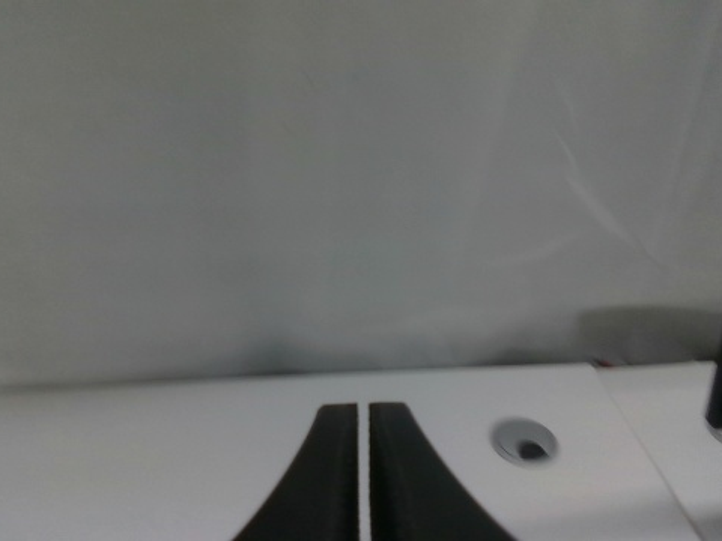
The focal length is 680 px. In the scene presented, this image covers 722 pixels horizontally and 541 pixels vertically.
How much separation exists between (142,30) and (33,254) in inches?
8.26

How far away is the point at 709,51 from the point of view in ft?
1.898

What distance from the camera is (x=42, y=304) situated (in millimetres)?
586

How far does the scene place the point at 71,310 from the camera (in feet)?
1.950

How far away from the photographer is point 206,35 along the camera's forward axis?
49.1 cm

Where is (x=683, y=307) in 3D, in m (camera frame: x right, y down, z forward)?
(0.340, 0.039, 0.731)

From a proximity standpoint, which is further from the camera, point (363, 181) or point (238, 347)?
point (238, 347)

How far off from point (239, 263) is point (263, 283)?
31 millimetres

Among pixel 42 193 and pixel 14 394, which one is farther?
pixel 14 394

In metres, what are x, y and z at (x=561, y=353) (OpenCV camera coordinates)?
(0.214, 0.089, 0.734)

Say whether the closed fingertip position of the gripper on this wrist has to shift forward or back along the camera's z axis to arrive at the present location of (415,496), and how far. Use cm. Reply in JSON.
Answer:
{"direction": "back", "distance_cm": 3.5}

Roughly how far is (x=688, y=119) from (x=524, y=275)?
19.8 centimetres

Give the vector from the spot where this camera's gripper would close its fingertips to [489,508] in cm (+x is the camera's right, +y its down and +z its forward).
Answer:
(9.4, 15.0, 40.5)

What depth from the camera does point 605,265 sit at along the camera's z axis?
2.238 ft

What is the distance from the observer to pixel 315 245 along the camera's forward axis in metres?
0.605

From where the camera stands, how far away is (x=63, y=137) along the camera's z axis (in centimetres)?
51.2

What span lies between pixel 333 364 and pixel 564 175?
285 millimetres

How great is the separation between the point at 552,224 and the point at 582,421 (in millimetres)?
181

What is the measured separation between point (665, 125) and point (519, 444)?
308 mm

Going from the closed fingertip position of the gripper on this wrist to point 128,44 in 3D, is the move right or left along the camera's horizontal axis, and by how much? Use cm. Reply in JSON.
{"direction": "left", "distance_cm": 17.0}

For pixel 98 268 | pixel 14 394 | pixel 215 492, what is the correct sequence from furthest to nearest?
pixel 14 394, pixel 98 268, pixel 215 492

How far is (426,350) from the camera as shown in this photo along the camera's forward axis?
69.4 centimetres

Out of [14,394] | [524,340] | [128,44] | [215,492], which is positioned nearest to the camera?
[128,44]

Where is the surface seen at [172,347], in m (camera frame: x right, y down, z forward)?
(-0.177, 0.073, 0.636)

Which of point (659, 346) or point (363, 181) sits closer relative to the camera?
point (363, 181)

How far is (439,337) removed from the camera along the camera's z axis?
688mm

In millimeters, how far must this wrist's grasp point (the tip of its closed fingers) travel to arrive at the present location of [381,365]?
578
